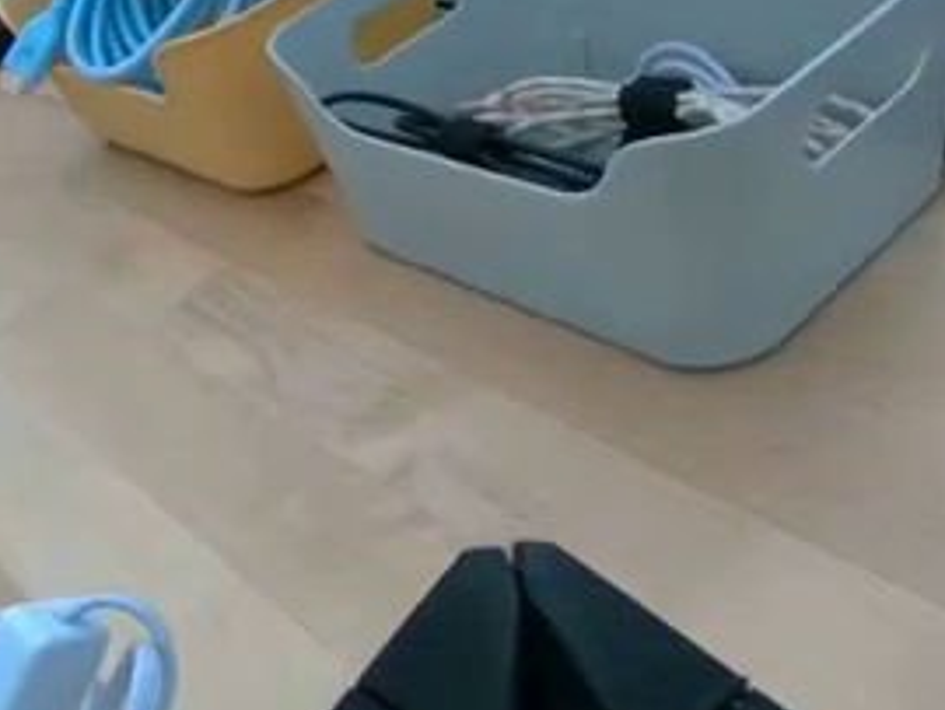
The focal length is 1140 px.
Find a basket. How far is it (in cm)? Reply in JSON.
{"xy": [694, 253], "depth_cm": 28.8}
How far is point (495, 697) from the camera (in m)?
0.07
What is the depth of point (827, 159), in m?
0.29
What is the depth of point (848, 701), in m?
0.23
